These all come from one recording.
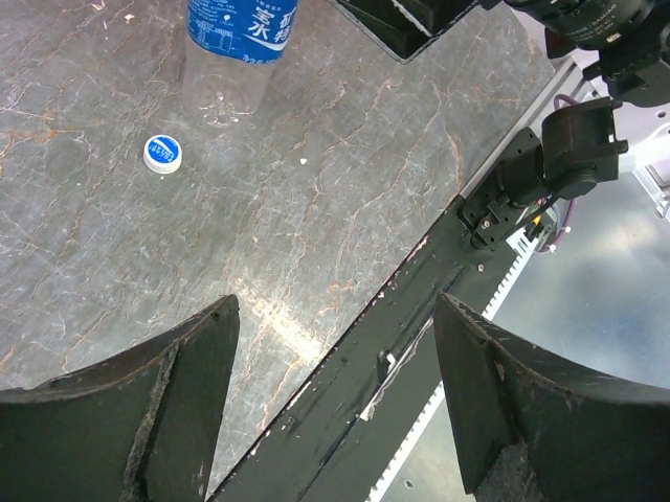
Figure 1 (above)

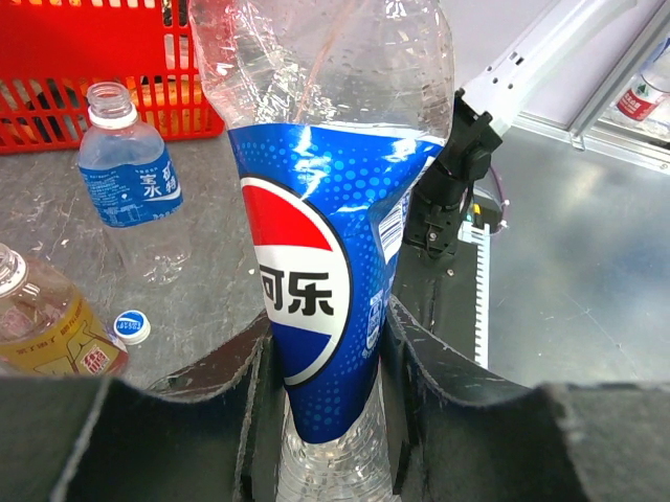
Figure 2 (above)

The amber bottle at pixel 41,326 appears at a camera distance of 9.8 inches.
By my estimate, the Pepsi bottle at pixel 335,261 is 3.7 inches from the camera.
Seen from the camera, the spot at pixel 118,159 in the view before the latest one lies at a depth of 13.5 inches.
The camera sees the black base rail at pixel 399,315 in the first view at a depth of 16.9 inches.
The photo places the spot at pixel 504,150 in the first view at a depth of 21.4 inches.
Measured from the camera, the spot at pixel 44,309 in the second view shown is 9.8 inches away.
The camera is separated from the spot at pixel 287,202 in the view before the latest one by 15.8 inches.
